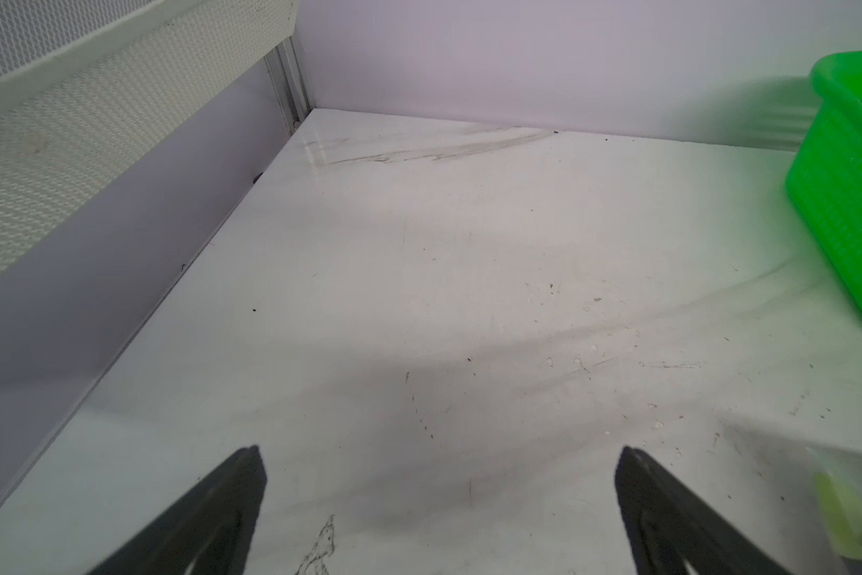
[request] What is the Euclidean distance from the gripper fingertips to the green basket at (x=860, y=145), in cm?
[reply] 35.4
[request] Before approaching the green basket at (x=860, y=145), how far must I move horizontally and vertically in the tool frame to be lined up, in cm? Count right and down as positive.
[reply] (29.4, -4.7)
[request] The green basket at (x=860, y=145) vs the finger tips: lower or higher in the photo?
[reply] higher
